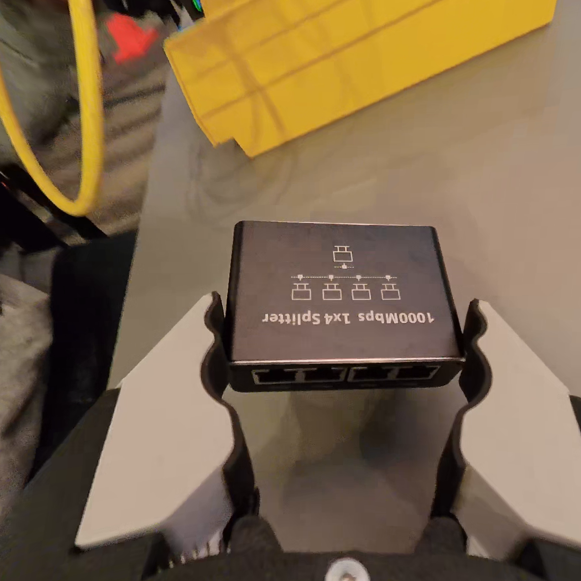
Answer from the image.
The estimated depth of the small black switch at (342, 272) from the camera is 13 cm.
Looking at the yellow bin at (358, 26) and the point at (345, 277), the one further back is the yellow bin at (358, 26).
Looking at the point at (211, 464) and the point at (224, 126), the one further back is the point at (224, 126).
